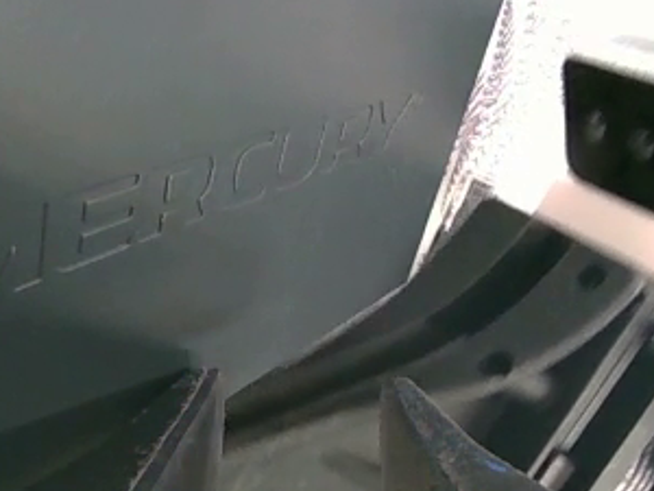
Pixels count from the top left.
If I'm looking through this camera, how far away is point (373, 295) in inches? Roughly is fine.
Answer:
8
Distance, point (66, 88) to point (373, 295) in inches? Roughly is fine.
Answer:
5
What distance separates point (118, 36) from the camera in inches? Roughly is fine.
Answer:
4
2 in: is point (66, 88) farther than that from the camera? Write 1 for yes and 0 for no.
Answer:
1
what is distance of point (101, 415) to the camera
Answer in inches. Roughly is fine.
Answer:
5
